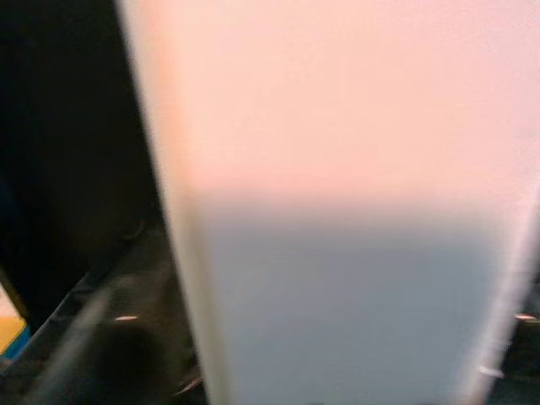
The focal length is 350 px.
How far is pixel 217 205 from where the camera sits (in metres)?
0.052

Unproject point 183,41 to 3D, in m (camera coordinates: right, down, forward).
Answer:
(-0.010, -0.017, 0.037)

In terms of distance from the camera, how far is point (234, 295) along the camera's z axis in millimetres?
62

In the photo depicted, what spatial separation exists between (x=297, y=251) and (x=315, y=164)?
0.051 ft

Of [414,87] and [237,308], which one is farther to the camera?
[237,308]

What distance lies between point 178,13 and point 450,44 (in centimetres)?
2.9

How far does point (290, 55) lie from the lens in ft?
0.126

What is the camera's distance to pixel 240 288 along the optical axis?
0.061 m

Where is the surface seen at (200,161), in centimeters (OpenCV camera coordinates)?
(-1.0, -0.6, 4.7)

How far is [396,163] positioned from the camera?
44 millimetres

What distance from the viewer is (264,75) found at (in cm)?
4.0

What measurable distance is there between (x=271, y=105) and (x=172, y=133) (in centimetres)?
1.3

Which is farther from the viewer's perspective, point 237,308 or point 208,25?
point 237,308

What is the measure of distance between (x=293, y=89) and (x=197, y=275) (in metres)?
0.037

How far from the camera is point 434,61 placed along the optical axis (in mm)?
38

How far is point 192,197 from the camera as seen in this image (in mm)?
51

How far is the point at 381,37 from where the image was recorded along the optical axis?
1.40 inches

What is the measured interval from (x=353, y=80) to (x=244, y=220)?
2.6 centimetres

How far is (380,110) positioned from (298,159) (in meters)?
0.012

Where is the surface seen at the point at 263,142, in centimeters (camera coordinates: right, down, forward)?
(-0.1, -0.8, 4.5)
